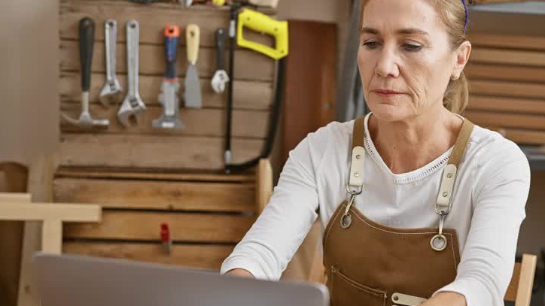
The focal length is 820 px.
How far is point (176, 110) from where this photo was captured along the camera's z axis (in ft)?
8.67

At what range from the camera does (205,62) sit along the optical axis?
2.65 meters

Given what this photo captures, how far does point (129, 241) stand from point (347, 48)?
967 millimetres

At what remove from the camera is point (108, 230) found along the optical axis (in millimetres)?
2626

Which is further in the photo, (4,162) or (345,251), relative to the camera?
(4,162)

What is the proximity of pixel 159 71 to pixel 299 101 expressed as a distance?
2.00ft

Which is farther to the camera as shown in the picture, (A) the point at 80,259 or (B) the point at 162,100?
(B) the point at 162,100

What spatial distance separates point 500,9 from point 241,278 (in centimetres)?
218

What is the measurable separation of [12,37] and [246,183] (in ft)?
3.49

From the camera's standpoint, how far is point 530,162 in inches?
109

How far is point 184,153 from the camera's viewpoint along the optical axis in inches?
106

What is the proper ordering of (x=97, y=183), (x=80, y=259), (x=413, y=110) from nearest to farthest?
1. (x=80, y=259)
2. (x=413, y=110)
3. (x=97, y=183)

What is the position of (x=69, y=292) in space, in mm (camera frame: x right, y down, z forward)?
(-214, 149, 887)

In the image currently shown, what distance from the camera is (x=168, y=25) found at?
2622 mm

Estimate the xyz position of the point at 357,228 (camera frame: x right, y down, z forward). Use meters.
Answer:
(0.18, 0.16, 1.69)

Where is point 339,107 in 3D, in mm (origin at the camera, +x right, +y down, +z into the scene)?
(231, -159, 2849)

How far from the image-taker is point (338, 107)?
285cm

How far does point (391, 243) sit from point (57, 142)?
1798 mm

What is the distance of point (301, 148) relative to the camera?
1751mm

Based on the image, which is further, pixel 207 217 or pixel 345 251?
pixel 207 217

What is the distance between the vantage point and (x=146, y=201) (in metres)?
2.62

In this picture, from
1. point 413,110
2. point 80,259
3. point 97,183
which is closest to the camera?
point 80,259

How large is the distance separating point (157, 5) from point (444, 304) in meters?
1.66
